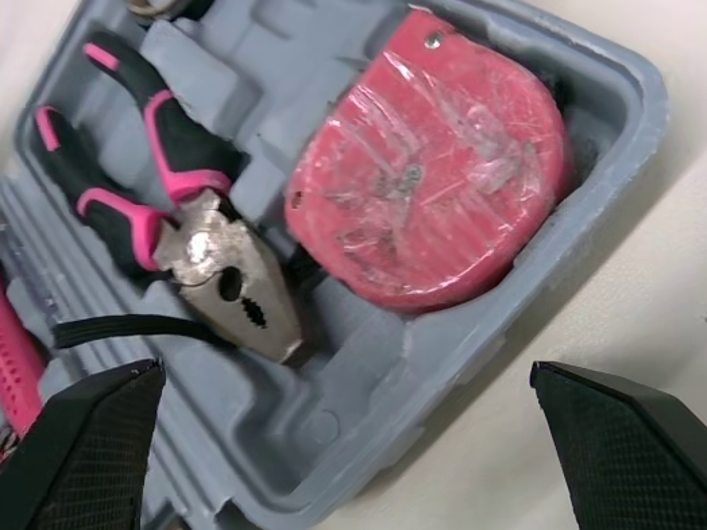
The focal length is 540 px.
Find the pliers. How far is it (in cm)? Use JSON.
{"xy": [227, 273], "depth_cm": 14.2}
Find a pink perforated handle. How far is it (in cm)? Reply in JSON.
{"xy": [11, 358], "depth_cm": 19.1}
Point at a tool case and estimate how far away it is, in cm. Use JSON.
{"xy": [266, 445], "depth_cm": 13.2}
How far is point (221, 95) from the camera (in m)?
0.158
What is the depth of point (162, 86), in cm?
16.9
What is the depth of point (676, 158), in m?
0.102
